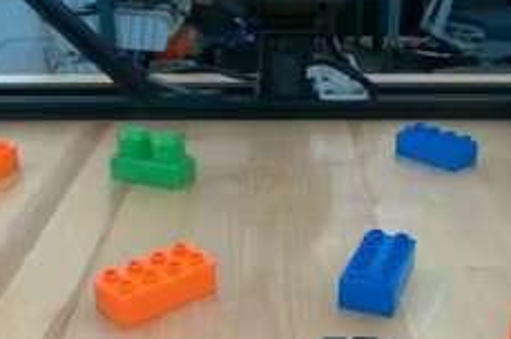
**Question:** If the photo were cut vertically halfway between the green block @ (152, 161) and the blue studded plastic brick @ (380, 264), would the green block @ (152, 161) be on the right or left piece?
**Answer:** Left

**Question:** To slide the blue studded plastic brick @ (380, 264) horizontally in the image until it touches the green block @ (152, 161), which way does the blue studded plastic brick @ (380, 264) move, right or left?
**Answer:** Left

